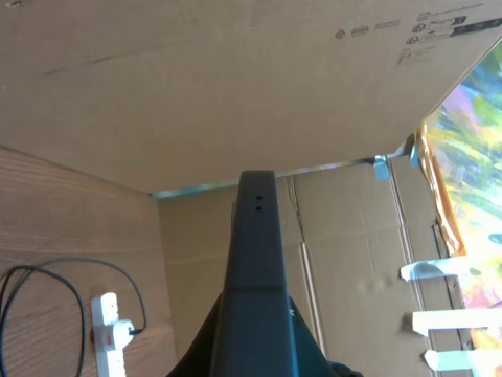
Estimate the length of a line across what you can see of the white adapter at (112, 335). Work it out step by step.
Actual span ≈ 6.4 cm
Opposite edges: (95, 337), (130, 333)
Span in the image = sqrt((130 - 95)^2 + (337 - 333)^2) = 35 px
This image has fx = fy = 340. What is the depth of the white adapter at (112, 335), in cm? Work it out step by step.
Depth = focal length * actual span / span in the image = 340 * 6.4 / 35 = 62.2 cm
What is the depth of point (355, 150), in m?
0.925
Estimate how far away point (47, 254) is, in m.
0.573
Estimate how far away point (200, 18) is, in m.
0.337
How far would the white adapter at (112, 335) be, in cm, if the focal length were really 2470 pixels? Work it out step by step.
Depth = focal length * actual span / span in the image = 2470 * 6.4 / 35 = 451.7 cm
